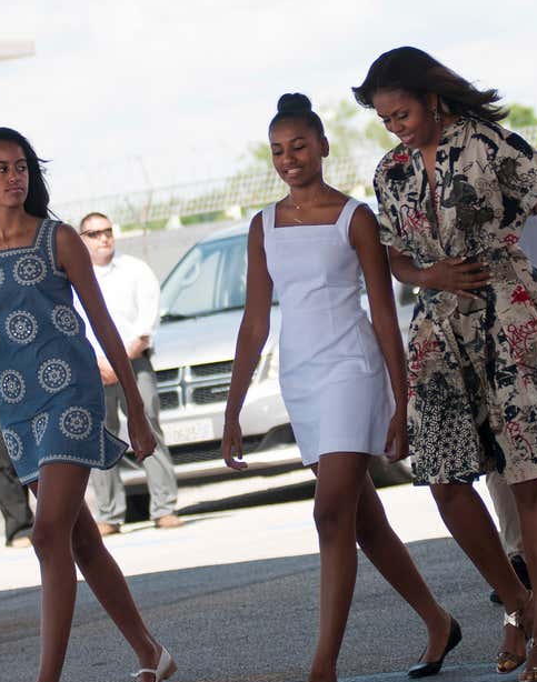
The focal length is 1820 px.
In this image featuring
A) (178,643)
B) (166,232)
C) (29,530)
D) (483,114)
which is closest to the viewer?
(483,114)

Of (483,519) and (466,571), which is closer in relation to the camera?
(483,519)

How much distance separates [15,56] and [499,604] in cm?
1254

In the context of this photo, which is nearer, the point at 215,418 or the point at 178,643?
the point at 178,643

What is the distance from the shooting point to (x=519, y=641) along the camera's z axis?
5822mm

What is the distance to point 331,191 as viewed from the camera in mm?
5964

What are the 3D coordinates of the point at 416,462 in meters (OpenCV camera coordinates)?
(0.46, 0.38, 5.72)

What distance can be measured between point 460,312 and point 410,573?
950 mm

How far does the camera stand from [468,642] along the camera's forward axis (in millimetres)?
6545

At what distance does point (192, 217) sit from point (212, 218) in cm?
371

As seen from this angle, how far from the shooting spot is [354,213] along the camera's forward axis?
586cm

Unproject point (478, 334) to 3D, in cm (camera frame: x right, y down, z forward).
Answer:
(65, -2, 567)

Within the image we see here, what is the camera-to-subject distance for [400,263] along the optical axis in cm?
588

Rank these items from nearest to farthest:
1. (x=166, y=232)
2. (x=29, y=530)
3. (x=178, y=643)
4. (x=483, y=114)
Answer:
1. (x=483, y=114)
2. (x=178, y=643)
3. (x=29, y=530)
4. (x=166, y=232)

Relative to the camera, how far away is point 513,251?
568 centimetres

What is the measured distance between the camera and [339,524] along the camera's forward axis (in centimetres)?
567

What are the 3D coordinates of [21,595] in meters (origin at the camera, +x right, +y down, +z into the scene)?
(-1.34, 1.38, 9.88)

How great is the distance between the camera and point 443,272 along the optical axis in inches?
223

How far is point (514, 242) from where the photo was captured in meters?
5.68

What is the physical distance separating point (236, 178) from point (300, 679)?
814 inches

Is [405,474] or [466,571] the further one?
[405,474]

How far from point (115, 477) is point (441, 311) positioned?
7.06m

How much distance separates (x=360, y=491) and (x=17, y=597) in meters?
4.45
